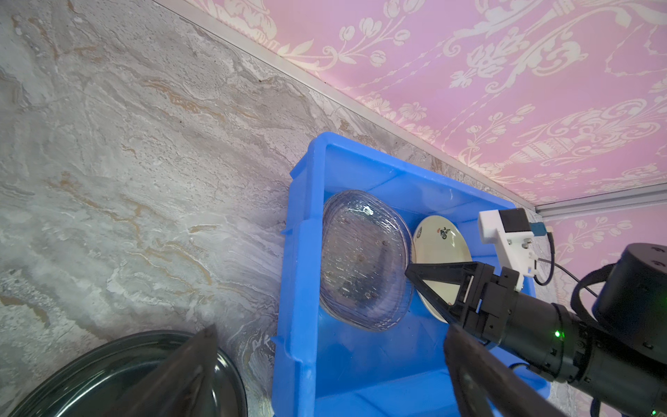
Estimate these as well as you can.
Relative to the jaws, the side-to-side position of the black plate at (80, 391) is 17 centimetres left.
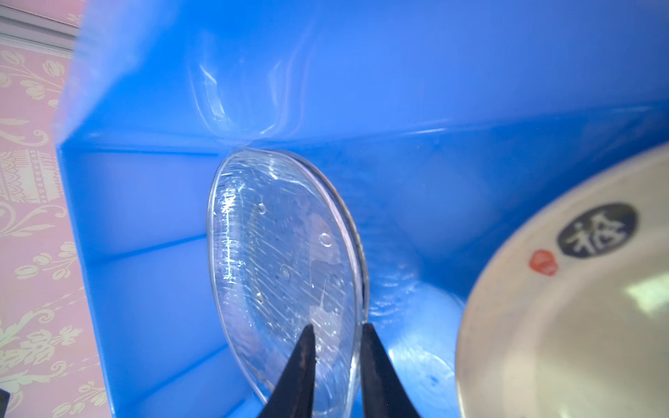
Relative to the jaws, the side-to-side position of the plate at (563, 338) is 7 centimetres right.
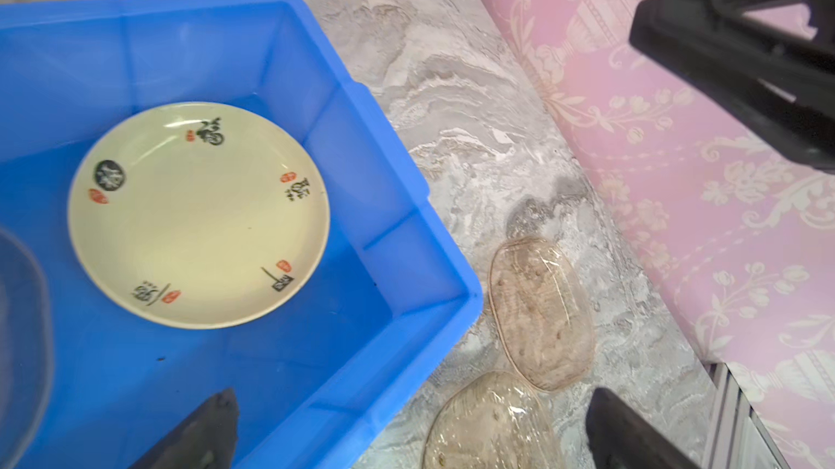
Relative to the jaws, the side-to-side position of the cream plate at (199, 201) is 14 centimetres left.
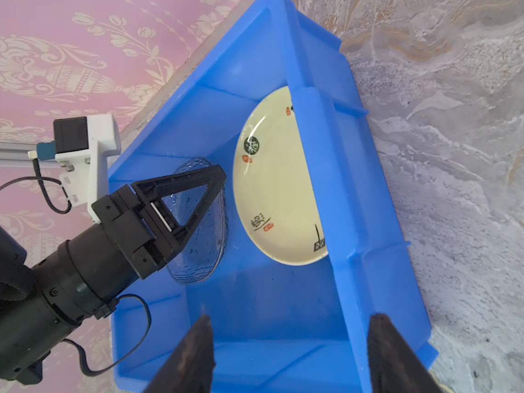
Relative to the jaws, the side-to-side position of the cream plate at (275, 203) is 1 centimetre left.
